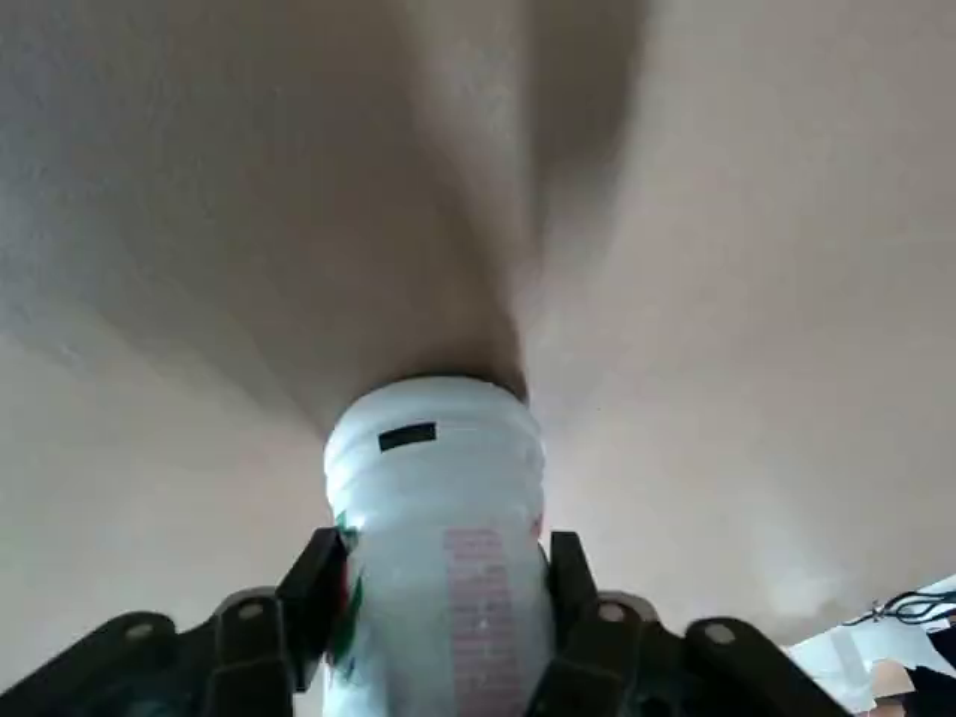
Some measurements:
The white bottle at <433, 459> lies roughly 1.4 in from the fingertips.
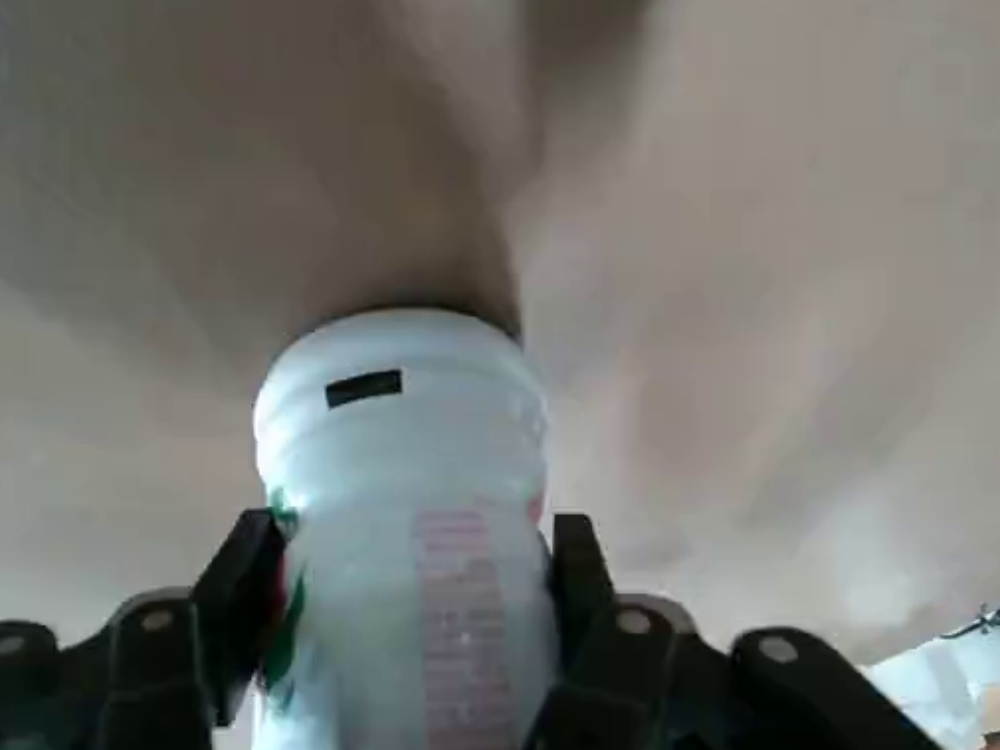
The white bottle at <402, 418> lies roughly 1.3 in from the fingertips.
